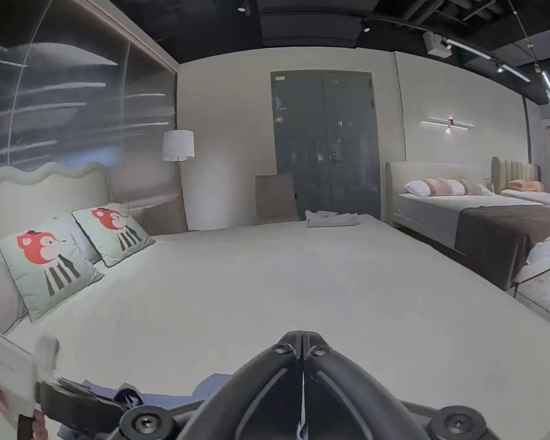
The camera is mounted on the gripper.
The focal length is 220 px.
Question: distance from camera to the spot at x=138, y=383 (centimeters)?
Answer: 27.9 cm

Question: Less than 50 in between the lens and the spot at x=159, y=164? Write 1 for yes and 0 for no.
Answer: 0

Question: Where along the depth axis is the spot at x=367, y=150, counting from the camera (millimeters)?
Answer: 2838 mm

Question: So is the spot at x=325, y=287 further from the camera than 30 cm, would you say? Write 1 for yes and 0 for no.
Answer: 1

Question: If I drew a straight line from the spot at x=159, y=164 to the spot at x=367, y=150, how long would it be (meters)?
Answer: 2.726 m

